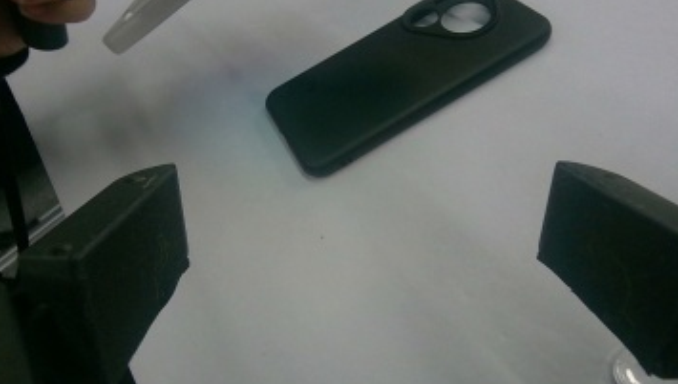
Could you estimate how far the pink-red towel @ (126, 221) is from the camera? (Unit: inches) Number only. Not visible.
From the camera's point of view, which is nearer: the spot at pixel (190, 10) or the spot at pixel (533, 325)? spot at pixel (533, 325)
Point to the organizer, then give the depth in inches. Organizer not visible.
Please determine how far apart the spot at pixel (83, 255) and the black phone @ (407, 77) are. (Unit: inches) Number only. 8.1
